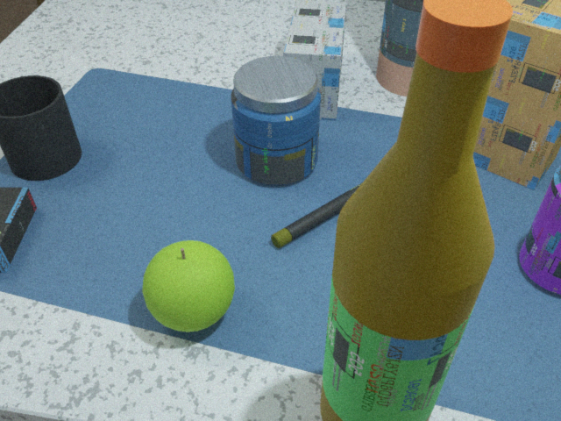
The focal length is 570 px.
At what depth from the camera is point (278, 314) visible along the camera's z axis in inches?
18.38

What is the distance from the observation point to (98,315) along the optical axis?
1.533ft

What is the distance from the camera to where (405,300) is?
25.5cm

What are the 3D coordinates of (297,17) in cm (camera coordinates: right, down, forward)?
(2.0, -22.3, 65.6)

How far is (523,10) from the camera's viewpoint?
0.50 m

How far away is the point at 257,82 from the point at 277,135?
52mm

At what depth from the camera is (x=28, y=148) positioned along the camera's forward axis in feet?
1.82

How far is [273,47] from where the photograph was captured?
772mm

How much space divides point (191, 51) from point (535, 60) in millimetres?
445

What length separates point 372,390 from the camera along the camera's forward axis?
31.8 centimetres

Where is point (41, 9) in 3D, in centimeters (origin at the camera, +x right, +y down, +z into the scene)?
(-35.9, -30.2, 85.7)

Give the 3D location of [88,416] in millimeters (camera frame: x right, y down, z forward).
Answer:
(-137, 147, 407)

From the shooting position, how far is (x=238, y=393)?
1.373ft

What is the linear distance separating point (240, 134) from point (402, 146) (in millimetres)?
328

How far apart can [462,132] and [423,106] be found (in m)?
0.02

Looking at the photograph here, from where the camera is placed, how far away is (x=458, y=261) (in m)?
0.25
